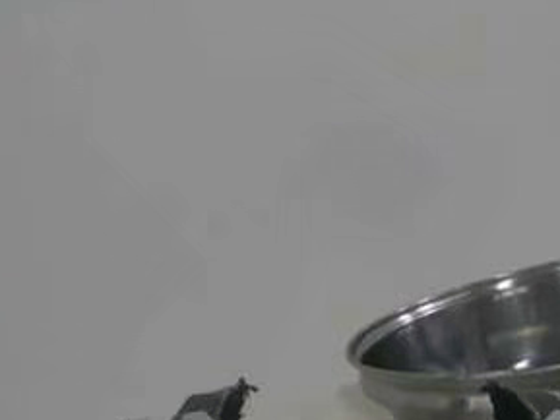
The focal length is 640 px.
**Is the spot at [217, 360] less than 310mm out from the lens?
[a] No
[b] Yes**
a

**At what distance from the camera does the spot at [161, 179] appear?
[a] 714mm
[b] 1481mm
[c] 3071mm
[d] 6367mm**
a

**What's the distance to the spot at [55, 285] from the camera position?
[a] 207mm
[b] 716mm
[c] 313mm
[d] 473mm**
b

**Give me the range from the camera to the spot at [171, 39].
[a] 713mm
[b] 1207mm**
a

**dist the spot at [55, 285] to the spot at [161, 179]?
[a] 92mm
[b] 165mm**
b

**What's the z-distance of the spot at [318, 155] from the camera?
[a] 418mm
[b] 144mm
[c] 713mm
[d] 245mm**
c

